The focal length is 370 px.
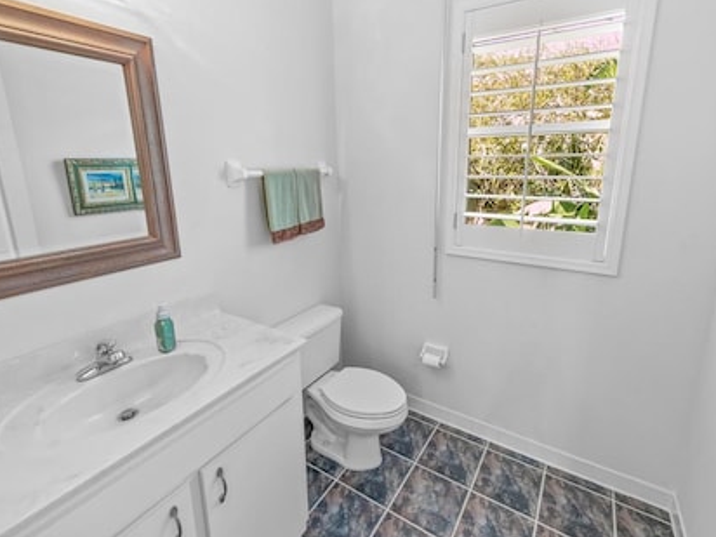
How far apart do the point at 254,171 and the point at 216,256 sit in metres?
0.39

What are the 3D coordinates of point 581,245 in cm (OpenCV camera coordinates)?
(94, -10, 148)

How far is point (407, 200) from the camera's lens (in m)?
1.86

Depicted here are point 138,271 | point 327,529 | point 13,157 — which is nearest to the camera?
point 13,157

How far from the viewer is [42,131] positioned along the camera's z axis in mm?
1072

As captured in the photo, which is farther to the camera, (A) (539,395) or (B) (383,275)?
(B) (383,275)

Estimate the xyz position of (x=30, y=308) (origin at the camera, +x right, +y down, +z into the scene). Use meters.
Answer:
(-0.90, 0.10, 1.11)

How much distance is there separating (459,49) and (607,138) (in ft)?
2.38

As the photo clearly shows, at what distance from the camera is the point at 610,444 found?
163 cm

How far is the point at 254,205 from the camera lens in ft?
5.48

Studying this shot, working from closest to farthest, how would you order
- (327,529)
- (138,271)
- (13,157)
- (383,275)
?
(13,157), (138,271), (327,529), (383,275)

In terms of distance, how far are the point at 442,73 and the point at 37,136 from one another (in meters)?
1.47

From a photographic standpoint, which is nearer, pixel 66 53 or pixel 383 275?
pixel 66 53

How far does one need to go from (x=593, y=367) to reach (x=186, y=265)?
174cm

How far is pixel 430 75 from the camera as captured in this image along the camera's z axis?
164cm

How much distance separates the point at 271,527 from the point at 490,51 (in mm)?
1994

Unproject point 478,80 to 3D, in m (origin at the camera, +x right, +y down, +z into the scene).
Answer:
(0.54, -0.84, 1.54)

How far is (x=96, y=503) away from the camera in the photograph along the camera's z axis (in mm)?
855

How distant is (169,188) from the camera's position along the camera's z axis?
1352mm

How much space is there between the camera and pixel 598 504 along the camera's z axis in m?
1.61

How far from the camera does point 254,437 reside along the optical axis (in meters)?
1.20

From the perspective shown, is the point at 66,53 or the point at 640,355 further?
the point at 640,355

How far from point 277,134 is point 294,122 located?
0.42 feet
